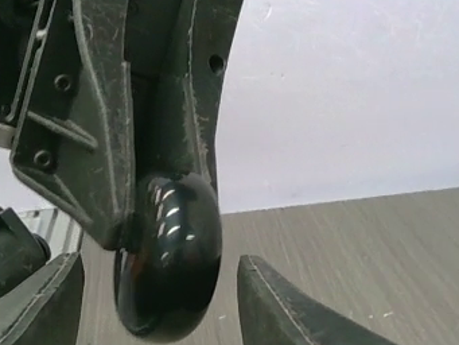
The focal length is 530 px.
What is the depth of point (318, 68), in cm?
72.0
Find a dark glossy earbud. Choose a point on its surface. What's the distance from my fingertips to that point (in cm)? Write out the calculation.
Where the fingertips would meet: at (158, 265), depth ~ 14.9 cm
Dark glossy earbud: at (166, 275), depth ~ 13.1 cm
Ahead = object depth - fingertip depth = 13.1 - 14.9 = -1.8 cm
Right of the fingertips ~ 0.2 cm
Down from the fingertips ~ 0.0 cm
Total distance = sqrt(ahead**2 + right**2 + down**2) = sqrt((-1.8)**2 + 0.2**2 + 0.0**2) = 1.8 cm
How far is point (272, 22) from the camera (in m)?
0.691
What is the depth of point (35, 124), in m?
0.196
